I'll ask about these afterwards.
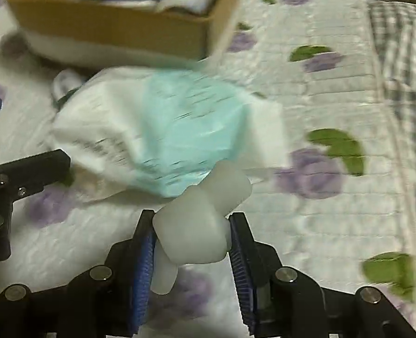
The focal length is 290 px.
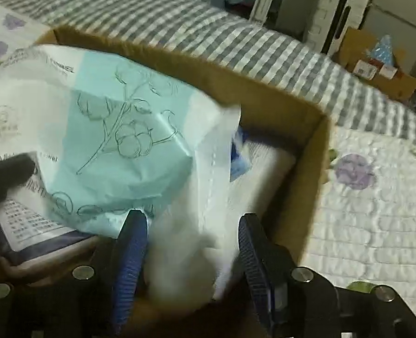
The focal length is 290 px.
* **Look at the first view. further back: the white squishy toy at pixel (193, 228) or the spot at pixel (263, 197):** spot at pixel (263, 197)
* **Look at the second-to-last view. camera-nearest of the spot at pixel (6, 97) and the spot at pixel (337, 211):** spot at pixel (337, 211)
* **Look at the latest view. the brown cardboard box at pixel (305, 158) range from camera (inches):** 7.1
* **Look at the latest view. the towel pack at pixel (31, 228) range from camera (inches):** 5.3
